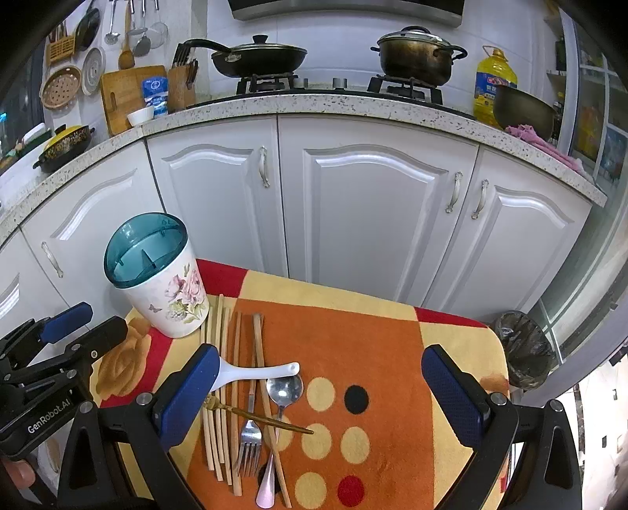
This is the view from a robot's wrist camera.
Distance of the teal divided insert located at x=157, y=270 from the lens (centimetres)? Looks like 21.5 centimetres.
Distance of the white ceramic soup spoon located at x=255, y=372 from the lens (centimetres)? Looks like 24.7 centimetres.
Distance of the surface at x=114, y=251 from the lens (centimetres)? Looks like 23.6 centimetres.
